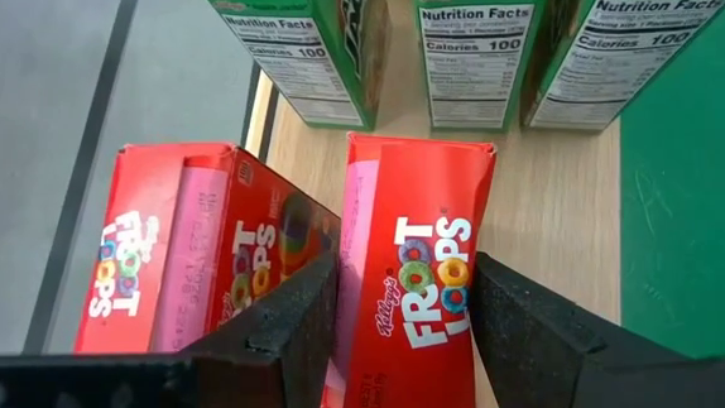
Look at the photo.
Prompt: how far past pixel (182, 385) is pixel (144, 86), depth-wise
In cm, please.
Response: 134.4

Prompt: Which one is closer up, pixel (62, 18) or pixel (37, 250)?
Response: pixel (37, 250)

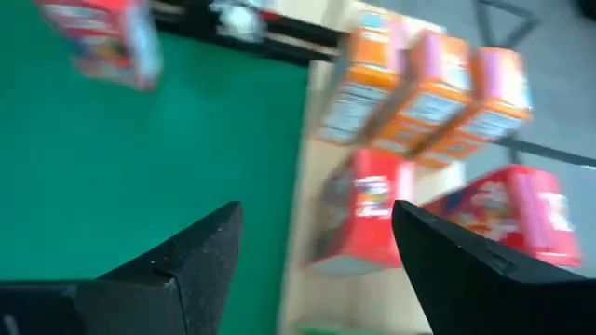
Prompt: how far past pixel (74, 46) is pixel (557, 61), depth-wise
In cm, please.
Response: 174.3

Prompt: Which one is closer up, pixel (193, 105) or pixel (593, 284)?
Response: pixel (593, 284)

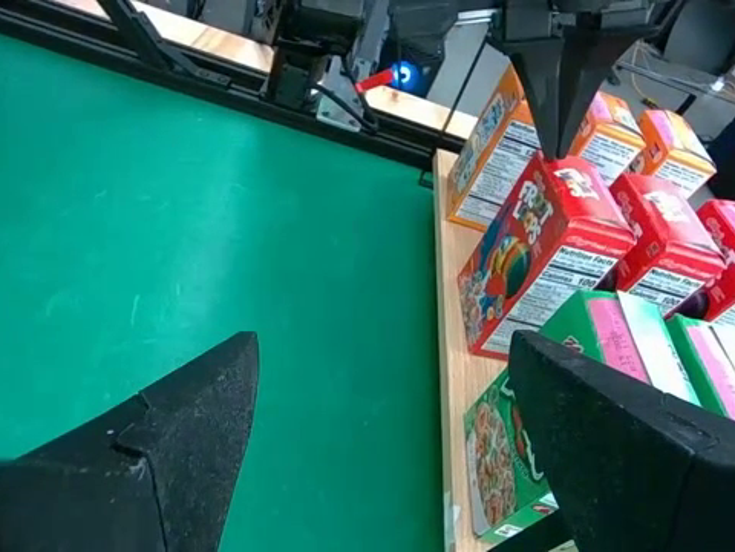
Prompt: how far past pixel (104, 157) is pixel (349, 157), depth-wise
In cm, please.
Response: 11.9

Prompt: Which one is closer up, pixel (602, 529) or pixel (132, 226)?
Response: pixel (602, 529)

